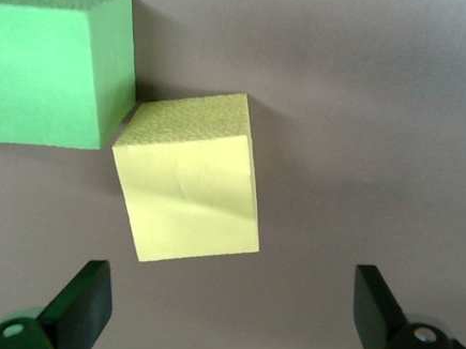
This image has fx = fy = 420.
Which way does the yellow block seen at 183,156 slide in the picture if it's pulled away from the green block seen at 38,59, right or left? Answer: Right
Which horizontal direction in the camera image points from the yellow block seen at 183,156 toward the green block seen at 38,59: left or right? Answer: Left
